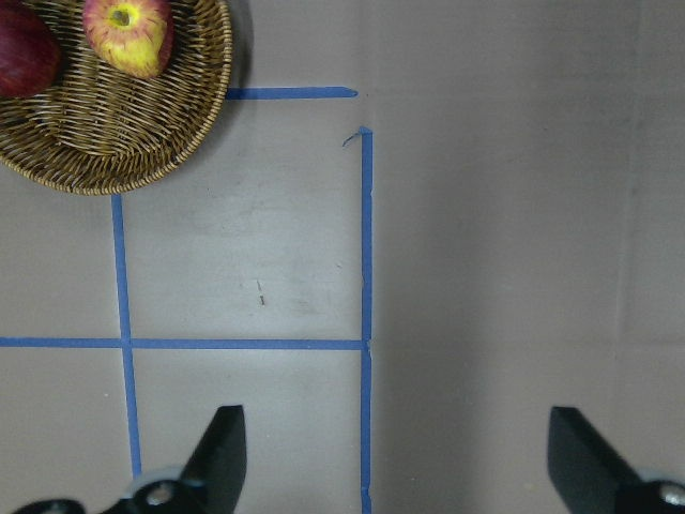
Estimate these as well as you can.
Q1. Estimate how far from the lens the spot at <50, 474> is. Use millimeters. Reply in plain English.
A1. The depth of the spot at <50, 474> is 507 millimeters.

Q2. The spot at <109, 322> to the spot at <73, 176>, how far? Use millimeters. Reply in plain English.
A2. Going straight from the spot at <109, 322> to the spot at <73, 176> covers 143 millimeters.

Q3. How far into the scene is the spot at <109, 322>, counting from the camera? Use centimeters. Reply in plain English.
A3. The range from the camera to the spot at <109, 322> is 48.1 centimeters.

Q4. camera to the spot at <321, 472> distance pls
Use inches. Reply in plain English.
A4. Looking through the camera, the spot at <321, 472> is about 19.6 inches away.

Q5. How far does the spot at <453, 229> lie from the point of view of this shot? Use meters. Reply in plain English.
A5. The range from the camera to the spot at <453, 229> is 0.460 meters.

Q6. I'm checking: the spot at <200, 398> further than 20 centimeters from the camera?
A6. Yes

